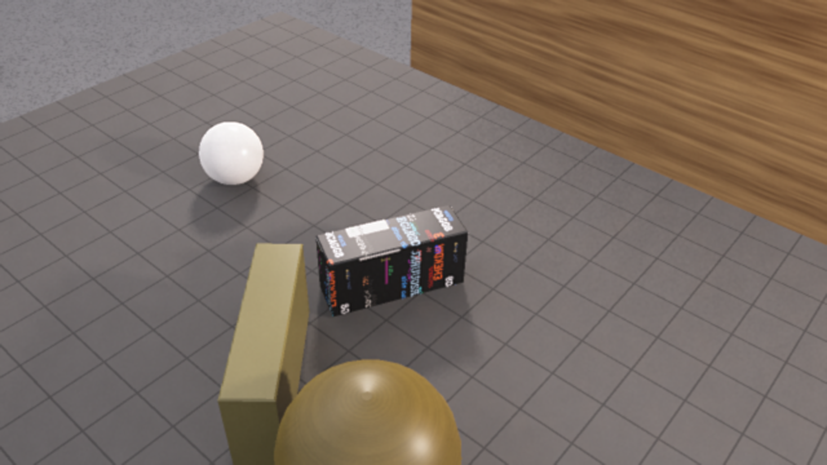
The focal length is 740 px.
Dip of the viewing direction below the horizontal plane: 40°
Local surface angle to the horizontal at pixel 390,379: 22°
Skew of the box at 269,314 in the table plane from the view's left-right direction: 90°
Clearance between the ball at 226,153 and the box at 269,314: 10.6 centimetres
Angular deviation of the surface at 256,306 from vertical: 90°
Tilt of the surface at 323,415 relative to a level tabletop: 25°
